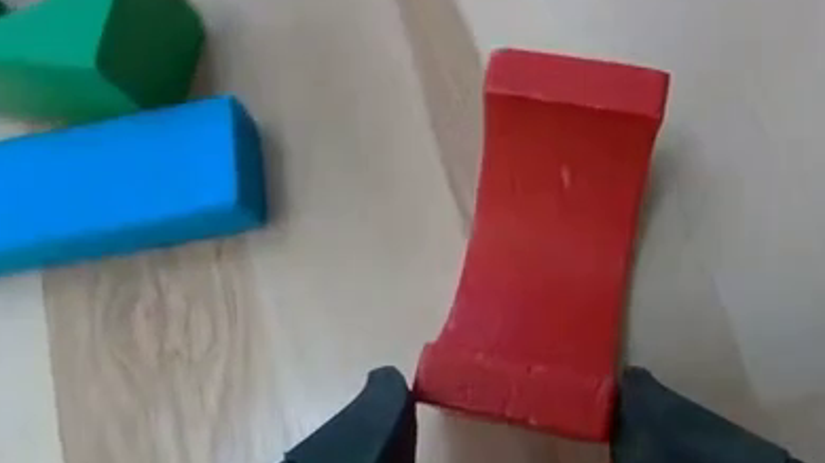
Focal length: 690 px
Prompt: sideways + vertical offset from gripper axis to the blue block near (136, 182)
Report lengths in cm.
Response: left by 7.0 centimetres and up by 2.9 centimetres

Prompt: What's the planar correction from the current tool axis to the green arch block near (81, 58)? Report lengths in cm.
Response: left by 7.6 centimetres and up by 5.2 centimetres

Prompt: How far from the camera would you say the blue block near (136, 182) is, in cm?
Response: around 13.2 centimetres

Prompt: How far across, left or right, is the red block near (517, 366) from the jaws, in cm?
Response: right by 0.1 centimetres

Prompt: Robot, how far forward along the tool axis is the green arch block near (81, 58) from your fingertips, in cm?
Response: around 3.3 centimetres

